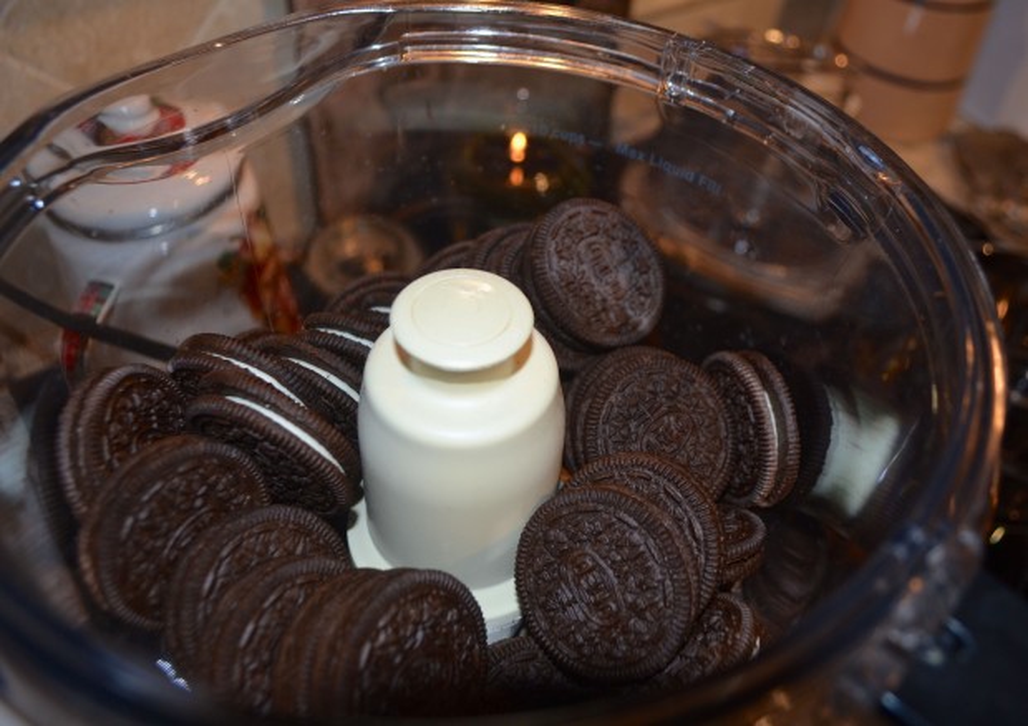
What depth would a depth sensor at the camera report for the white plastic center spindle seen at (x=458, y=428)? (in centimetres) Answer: 34.6
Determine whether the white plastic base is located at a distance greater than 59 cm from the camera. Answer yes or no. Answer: no
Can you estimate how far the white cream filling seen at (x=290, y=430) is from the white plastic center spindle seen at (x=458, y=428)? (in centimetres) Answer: 4.3
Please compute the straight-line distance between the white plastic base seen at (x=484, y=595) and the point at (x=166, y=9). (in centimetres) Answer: 21.8
